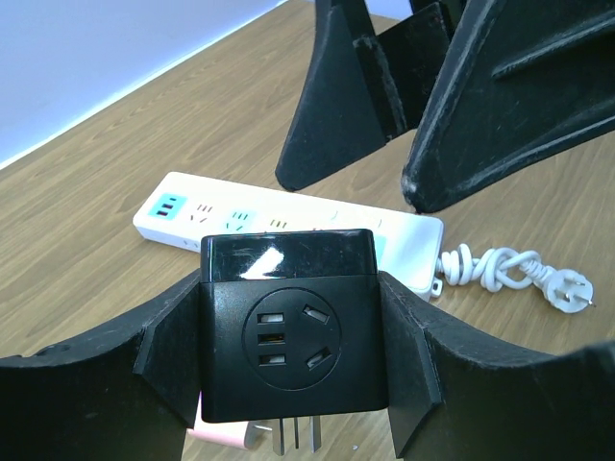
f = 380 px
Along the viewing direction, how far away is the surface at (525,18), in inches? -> 3.5 in.
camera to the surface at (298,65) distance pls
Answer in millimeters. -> 588 mm.
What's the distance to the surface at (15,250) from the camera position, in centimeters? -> 42.5 cm.
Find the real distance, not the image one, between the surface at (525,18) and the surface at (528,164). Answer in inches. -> 1.3 in.
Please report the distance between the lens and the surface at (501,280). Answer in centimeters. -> 29.8 cm.
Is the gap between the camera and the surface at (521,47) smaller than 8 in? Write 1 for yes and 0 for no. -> 1
